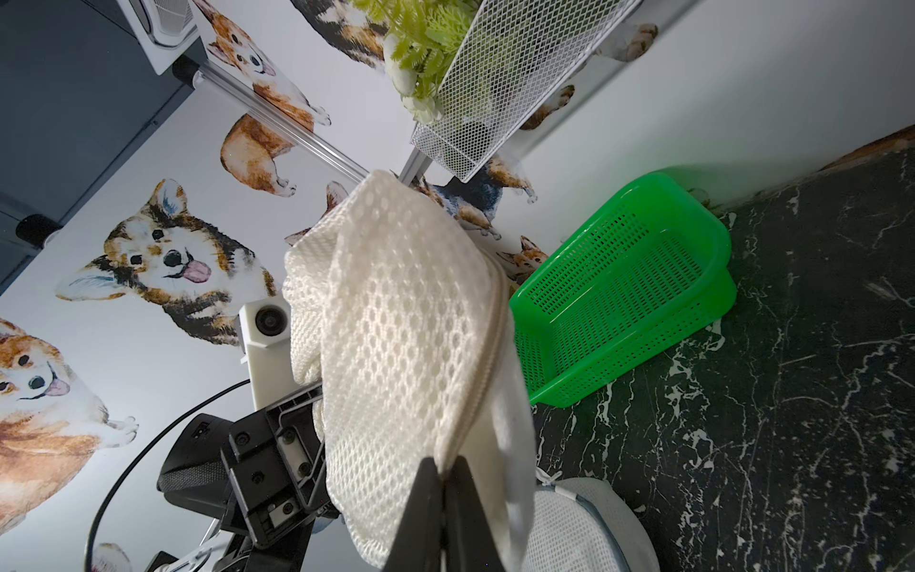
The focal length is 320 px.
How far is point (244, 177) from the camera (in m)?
0.784
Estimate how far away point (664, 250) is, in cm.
53.2
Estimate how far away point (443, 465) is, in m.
0.082
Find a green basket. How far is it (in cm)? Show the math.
Position in the image: (634, 284)
Edges: (577, 230), (652, 355)
Size in pixels = √((652 − 577)² + (355 − 230)²) = 146 px
Real size ≈ 24.9 cm
Distance = focal length × real size ÷ size in pixels = 320 × 24.9 ÷ 146 = 54.6 cm
